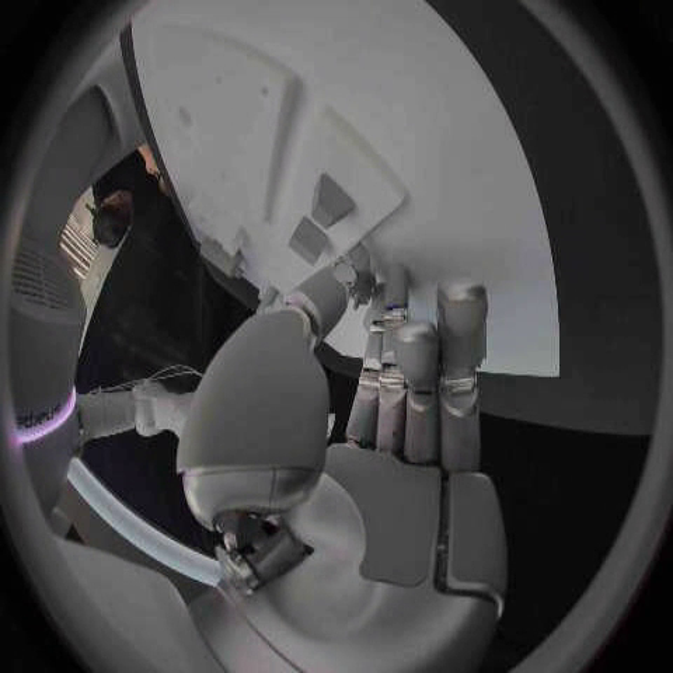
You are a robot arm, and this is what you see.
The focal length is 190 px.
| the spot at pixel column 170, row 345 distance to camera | 103.6 centimeters |
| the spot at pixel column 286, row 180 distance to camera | 10.7 centimeters |
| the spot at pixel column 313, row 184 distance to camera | 9.1 centimeters |
